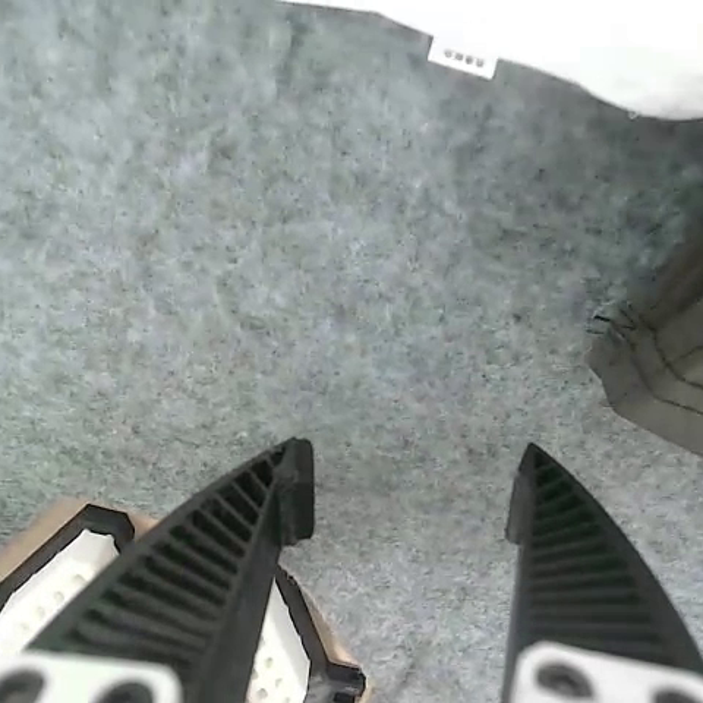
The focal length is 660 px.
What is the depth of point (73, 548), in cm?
21.9
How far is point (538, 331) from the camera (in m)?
0.179
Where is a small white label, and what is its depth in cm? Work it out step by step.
Pixel: (454, 57)
Opposite edges: (431, 48), (493, 69)
Apparent size = sqrt((493 - 431)^2 + (69 - 48)^2) = 65 px
Physical size ≈ 1.5 cm
Depth = focal length * physical size / apparent size = 660 * 1.5 / 65 = 15.2 cm
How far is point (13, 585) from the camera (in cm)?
23.2
